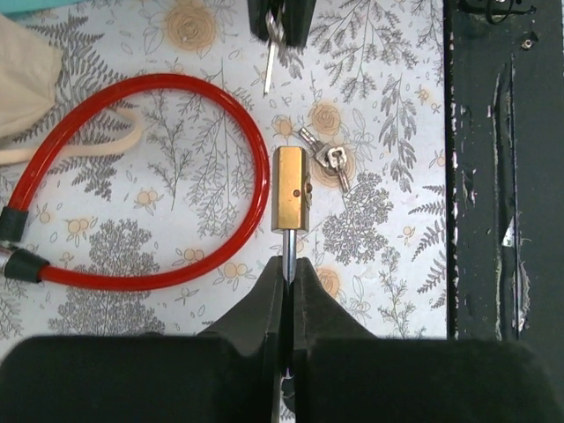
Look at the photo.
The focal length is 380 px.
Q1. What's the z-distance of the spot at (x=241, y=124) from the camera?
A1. Approximately 32.4 centimetres

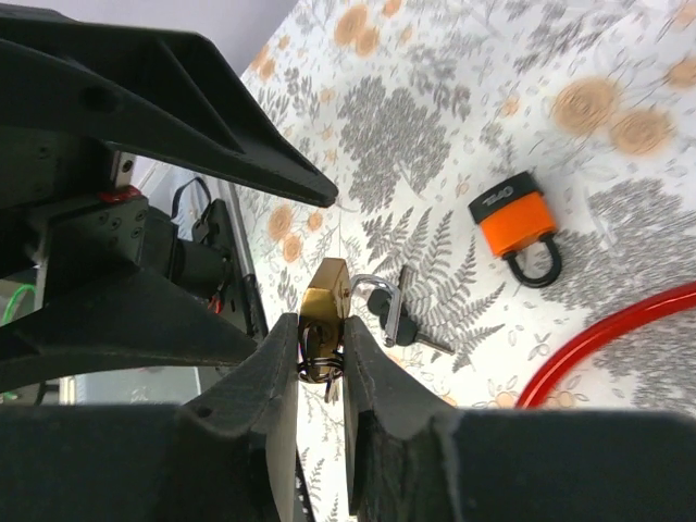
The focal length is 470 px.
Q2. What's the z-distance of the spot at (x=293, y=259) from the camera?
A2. Approximately 47.8 centimetres

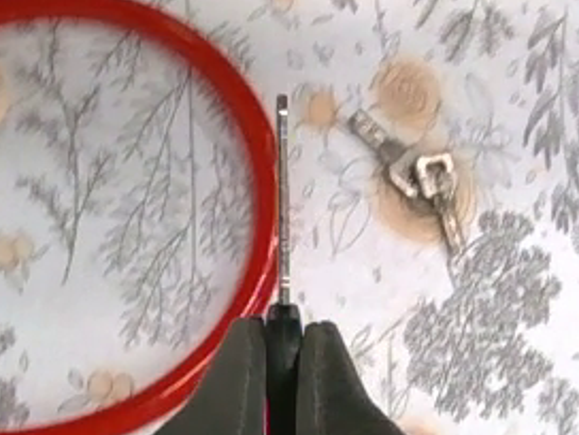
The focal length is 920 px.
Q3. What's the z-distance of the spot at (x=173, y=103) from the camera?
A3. Approximately 36.2 centimetres

